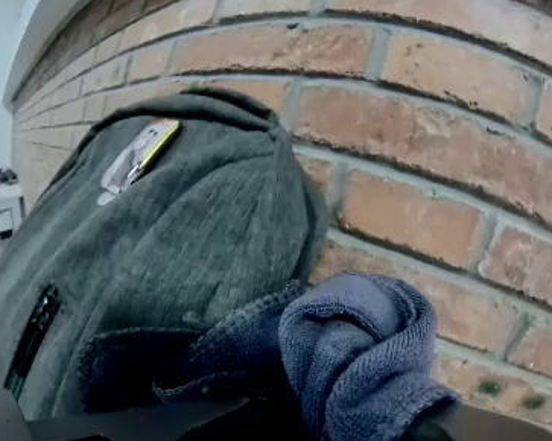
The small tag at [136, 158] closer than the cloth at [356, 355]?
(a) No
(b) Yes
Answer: a
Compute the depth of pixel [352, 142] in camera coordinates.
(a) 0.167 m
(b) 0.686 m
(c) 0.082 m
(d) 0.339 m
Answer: a
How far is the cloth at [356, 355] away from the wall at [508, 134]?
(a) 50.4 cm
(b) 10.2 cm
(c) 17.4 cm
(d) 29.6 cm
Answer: c
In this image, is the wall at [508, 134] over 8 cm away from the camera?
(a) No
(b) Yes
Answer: b
